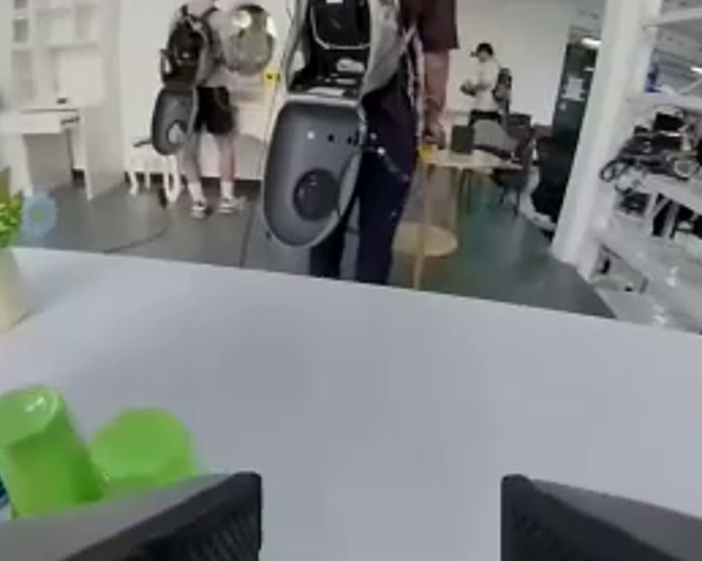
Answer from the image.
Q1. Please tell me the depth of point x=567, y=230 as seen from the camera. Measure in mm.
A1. I'd estimate 2519 millimeters.

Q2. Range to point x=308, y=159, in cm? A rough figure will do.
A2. Roughly 125 centimeters.

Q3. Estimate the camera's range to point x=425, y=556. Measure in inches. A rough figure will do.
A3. Close to 8 inches.

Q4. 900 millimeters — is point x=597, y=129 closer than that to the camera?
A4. no

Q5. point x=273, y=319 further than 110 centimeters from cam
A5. no

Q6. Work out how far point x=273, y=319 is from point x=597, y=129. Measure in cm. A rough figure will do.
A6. Looks like 252 centimeters.

